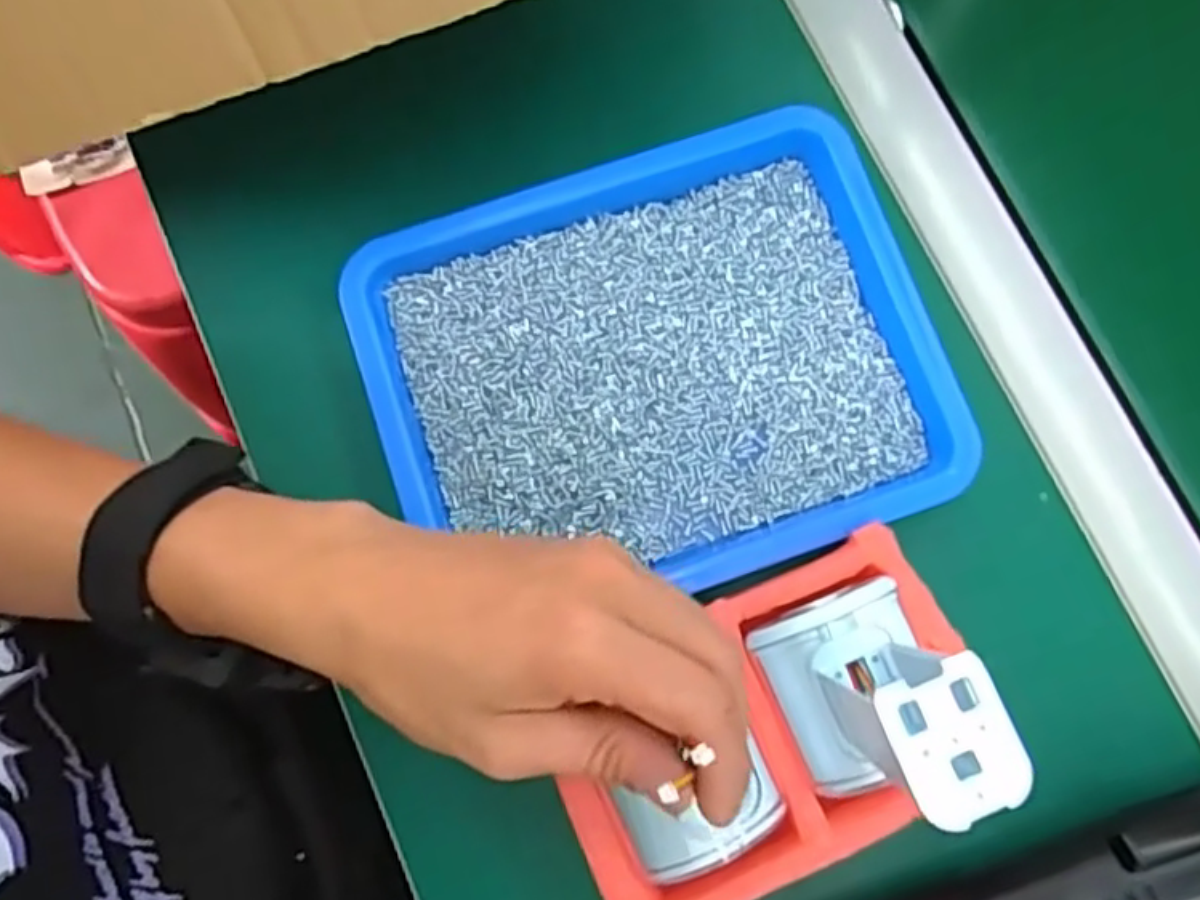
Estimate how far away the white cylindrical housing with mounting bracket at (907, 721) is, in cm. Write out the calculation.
Edge pixels: (841, 589), (964, 833)
Physical span: about 7.8 cm
Apparent span = sqrt((964 - 841)^2 + (833 - 589)^2) = 273 px
Focal length: about 910 px
Distance = focal length * physical span / apparent span = 910 * 7.8 / 273 = 26.0 cm
